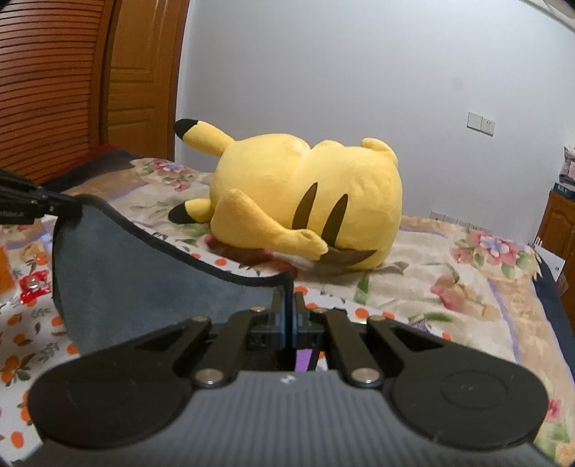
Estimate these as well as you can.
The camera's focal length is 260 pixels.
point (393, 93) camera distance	1193 millimetres.
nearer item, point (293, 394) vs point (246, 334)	Point (293, 394).
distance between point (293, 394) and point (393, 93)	1498 millimetres.
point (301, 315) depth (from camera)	101 millimetres.
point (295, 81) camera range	1351 millimetres.
